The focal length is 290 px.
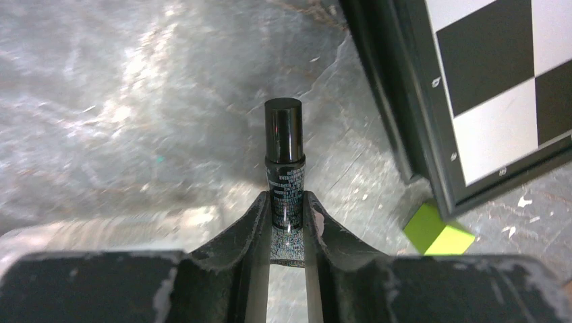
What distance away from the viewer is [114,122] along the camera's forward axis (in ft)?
0.43

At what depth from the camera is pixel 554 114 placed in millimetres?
123

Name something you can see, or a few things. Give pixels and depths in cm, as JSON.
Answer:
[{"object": "lime-green cube", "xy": [434, 232], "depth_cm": 16.8}, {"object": "chessboard", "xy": [500, 88], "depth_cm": 11.4}, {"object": "black tube", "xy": [284, 169], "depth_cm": 12.1}]

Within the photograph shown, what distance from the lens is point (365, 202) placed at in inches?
6.92

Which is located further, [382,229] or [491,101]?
[382,229]

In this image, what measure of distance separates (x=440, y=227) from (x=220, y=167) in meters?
0.13

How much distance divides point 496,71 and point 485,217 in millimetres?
126

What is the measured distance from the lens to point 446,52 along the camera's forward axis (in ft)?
0.34

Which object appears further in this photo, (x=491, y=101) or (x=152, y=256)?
(x=491, y=101)

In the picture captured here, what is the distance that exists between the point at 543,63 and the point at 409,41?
0.192 ft

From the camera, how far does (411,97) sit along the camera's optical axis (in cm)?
11.0

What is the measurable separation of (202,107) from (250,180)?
46 millimetres

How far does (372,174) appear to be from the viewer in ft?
0.55

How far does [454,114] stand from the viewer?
115 mm

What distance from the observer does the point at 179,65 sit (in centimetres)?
12.7

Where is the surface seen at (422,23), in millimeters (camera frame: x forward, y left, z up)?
(98, -45, 47)

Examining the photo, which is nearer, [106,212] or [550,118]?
[550,118]

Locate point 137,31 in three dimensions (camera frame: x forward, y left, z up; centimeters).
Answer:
(11.8, 6.3, 5.4)
